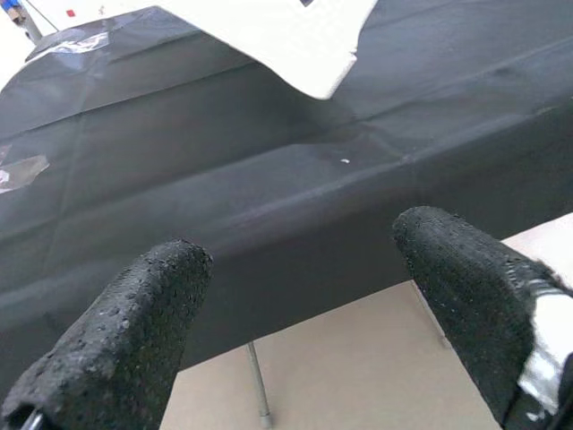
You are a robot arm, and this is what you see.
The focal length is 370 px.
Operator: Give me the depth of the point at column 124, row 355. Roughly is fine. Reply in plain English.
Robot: The point at column 124, row 355 appears at a camera distance of 6 centimeters.
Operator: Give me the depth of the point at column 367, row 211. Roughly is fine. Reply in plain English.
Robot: The point at column 367, row 211 appears at a camera distance of 24 centimeters.
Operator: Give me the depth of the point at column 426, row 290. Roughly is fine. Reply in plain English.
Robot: The point at column 426, row 290 appears at a camera distance of 9 centimeters.
